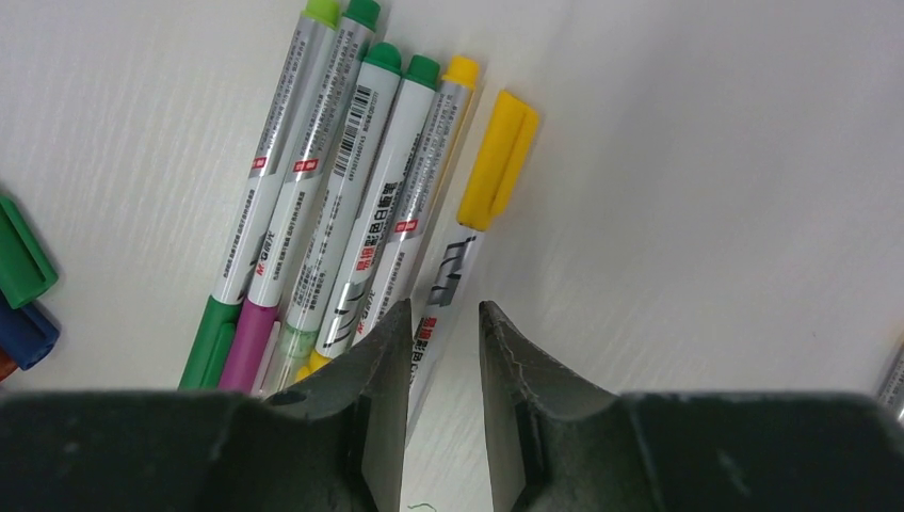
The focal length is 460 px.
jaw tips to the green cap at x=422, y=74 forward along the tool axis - 43 mm
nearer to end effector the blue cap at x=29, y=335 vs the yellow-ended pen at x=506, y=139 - the yellow-ended pen
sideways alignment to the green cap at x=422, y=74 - left by 6 mm
